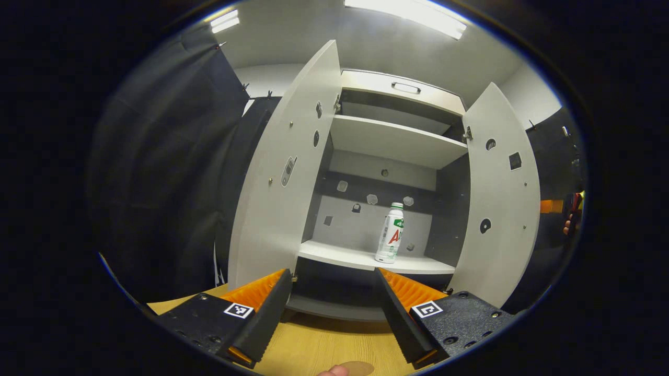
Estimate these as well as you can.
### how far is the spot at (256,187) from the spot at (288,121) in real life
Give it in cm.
approximately 11.0 centimetres

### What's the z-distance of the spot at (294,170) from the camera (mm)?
approximately 269 millimetres

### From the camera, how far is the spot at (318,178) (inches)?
approximately 20.0 inches

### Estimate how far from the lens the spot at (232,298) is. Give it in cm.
approximately 7.3 centimetres

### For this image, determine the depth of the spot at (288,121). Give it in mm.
approximately 204 millimetres

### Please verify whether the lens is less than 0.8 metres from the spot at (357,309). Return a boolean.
true

